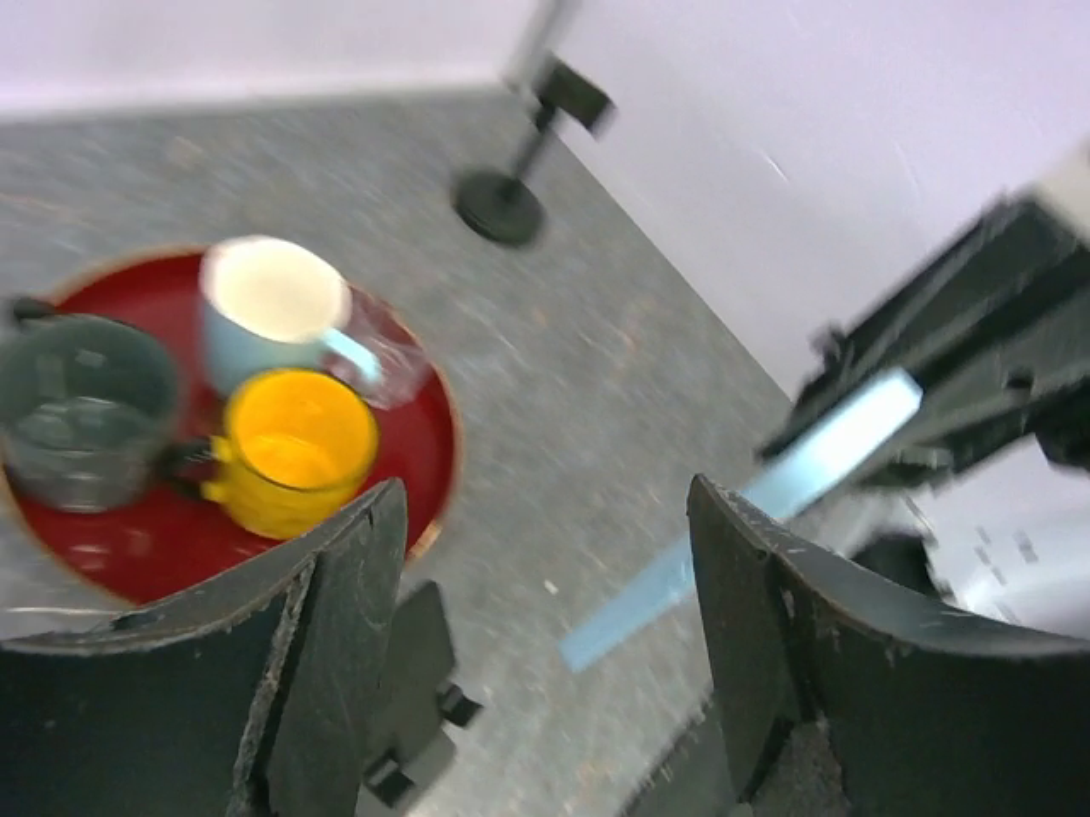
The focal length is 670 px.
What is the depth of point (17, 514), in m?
0.369
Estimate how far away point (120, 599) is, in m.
0.383
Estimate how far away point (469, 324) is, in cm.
64.7
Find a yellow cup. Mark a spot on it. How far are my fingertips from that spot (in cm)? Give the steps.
Where the fingertips would meet: pixel (547, 494), depth ≈ 14.9 cm
Yellow cup: pixel (297, 450), depth ≈ 47.0 cm
Forward = object depth − fingertip depth = 47.0 − 14.9 = 32.1 cm
Right of the fingertips ≈ -18.0 cm
Down from the fingertips ≈ 0.9 cm
Total distance = √(forward² + right² + down²) = √(32.1² + (-18.0)² + 0.9²) = 36.8 cm
